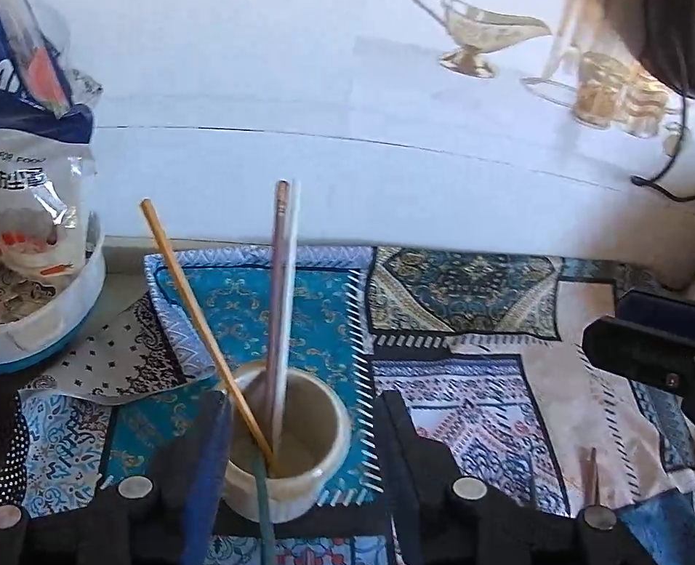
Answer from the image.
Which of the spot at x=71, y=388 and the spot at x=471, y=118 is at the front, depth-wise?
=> The spot at x=71, y=388
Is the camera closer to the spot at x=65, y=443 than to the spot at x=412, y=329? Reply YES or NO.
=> YES
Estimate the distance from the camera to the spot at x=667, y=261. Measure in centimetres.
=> Approximately 52 cm
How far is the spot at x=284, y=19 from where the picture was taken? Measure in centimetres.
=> Approximately 30 cm
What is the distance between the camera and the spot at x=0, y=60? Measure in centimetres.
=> Approximately 19 cm
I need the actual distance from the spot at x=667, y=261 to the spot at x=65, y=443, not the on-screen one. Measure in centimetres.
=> Approximately 75 cm
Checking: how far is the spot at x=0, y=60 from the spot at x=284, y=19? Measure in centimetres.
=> Approximately 21 cm
